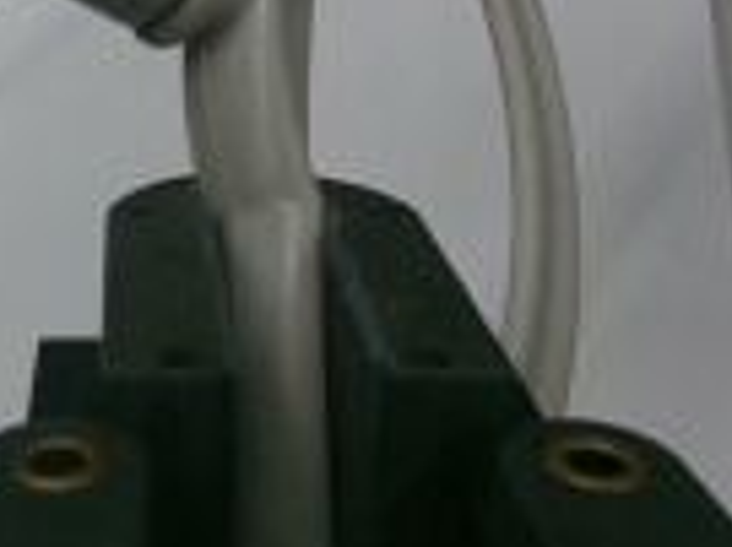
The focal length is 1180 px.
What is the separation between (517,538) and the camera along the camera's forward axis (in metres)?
0.072

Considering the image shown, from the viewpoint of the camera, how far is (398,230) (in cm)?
9.9

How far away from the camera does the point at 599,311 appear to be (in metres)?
0.371

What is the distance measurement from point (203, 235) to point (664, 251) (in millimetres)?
305

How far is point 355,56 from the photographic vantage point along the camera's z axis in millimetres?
429

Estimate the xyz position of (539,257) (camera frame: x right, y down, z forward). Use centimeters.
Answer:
(2.7, -0.3, 20.1)

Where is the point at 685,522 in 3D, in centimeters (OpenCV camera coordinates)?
(1.7, 1.4, 7.1)

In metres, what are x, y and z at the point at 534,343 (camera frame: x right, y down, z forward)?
(0.026, 0.011, 0.198)

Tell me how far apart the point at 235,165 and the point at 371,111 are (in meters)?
0.317

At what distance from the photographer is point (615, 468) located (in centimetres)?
7.6

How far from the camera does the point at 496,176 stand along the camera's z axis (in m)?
0.399

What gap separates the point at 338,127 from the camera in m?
0.409

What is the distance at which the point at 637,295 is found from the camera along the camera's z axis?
37.4cm

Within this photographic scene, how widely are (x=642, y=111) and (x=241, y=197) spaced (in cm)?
33.6

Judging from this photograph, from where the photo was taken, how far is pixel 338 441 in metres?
0.089
